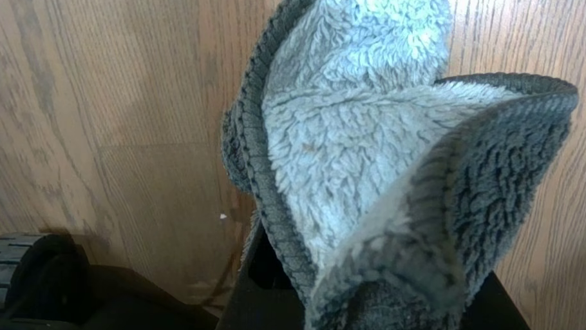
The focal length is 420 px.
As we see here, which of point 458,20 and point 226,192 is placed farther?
point 226,192

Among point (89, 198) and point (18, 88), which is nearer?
point (18, 88)

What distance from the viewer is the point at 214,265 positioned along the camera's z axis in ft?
1.75

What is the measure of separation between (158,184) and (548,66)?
446 mm

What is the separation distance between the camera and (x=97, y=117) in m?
0.47

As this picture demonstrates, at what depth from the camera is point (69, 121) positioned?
472 mm

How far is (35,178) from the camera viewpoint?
50.1 centimetres

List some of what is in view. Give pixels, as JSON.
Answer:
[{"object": "cloth", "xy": [369, 180]}]

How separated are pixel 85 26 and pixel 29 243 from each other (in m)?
0.23

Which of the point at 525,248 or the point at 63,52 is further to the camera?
the point at 525,248

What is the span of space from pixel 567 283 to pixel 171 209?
513mm

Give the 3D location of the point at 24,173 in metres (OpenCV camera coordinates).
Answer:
(-0.309, 0.009, 0.500)

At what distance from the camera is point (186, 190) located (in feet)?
1.62

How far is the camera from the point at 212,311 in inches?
21.91

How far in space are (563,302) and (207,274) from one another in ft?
1.56

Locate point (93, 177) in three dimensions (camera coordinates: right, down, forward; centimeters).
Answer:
(-22.9, 1.4, 49.7)

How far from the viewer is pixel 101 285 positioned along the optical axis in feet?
1.81

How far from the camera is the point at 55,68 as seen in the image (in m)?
0.45
